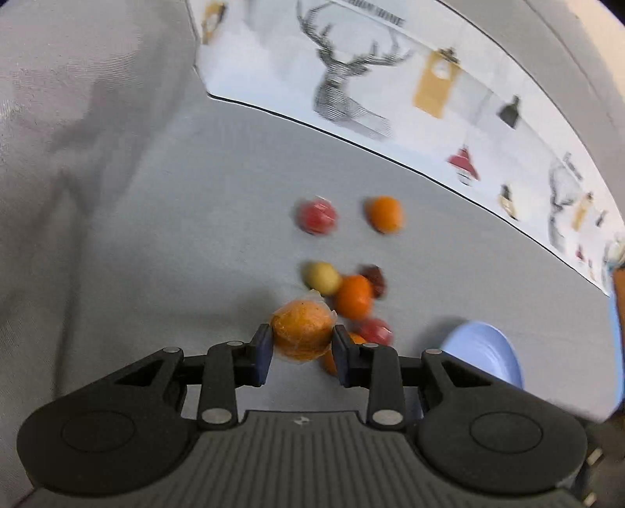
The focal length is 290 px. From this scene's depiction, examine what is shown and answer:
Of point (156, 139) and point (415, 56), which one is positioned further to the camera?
point (415, 56)

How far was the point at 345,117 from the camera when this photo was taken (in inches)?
14.33

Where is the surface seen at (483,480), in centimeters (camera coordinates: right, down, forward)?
(3.4, 4.1, 3.5)

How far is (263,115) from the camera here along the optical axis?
0.314 metres

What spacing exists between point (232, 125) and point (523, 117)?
0.525 meters

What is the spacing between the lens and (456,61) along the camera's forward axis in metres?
0.346

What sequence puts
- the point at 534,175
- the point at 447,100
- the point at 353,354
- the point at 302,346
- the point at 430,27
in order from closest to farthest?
the point at 353,354, the point at 302,346, the point at 430,27, the point at 447,100, the point at 534,175

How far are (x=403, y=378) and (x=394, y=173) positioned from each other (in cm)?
32.1

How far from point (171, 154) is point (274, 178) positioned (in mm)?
106

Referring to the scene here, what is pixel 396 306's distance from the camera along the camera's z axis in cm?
27.8

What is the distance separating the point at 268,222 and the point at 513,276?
0.399 metres

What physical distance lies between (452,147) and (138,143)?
1.495ft

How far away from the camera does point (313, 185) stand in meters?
0.298

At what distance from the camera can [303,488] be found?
0.040 m

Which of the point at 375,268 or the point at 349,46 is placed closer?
the point at 375,268

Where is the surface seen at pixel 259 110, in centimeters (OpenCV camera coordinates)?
(-5.5, -18.2, 31.5)

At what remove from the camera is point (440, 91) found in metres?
0.379

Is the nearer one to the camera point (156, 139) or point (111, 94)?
point (111, 94)

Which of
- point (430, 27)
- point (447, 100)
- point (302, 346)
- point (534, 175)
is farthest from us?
point (534, 175)

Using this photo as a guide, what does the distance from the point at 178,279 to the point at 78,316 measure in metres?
0.087

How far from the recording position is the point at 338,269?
0.885 ft

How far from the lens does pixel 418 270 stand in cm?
30.9

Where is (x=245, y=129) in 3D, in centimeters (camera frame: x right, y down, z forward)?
(-6.5, -14.5, 29.5)
